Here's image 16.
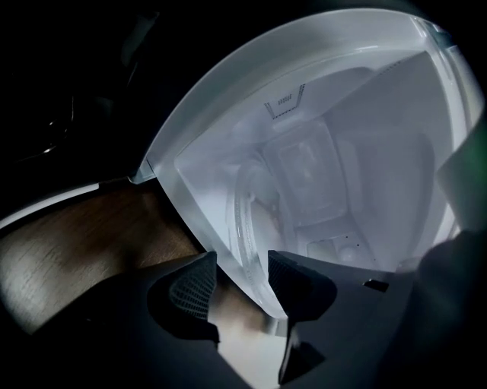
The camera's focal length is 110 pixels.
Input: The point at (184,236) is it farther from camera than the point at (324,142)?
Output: No
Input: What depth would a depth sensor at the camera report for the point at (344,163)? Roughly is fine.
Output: The point at (344,163) has a depth from the camera of 0.21 meters.
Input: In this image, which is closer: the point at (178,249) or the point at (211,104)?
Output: In this photo, of the point at (178,249) and the point at (211,104), the one closer to the camera is the point at (211,104).
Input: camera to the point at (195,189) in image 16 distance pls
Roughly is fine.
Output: The picture puts the point at (195,189) in image 16 at a depth of 0.08 meters.
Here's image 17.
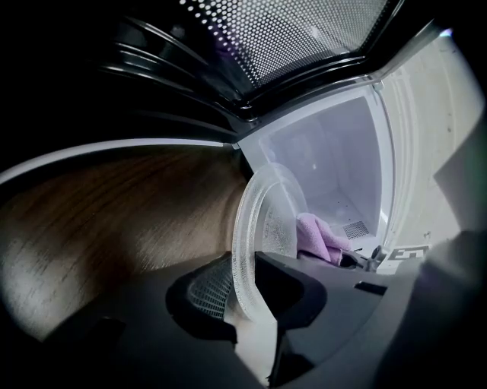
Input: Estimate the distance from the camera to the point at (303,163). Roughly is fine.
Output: In camera coordinates, the point at (303,163) has a depth of 0.39 meters.
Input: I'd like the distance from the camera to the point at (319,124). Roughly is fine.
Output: The picture puts the point at (319,124) at a depth of 0.30 meters.
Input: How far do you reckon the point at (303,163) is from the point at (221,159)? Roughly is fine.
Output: The distance separating the point at (303,163) and the point at (221,159) is roughly 0.35 meters.
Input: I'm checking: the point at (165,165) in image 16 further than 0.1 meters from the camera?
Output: No
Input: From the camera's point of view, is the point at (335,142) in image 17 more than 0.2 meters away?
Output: Yes
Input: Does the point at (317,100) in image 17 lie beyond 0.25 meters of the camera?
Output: No
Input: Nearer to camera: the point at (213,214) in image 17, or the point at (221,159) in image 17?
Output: Between the point at (213,214) in image 17 and the point at (221,159) in image 17, the one that comes first in depth is the point at (213,214) in image 17.
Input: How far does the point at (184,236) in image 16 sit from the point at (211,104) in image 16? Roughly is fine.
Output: A string stretched from the point at (211,104) in image 16 to the point at (184,236) in image 16 would measure 0.11 meters.
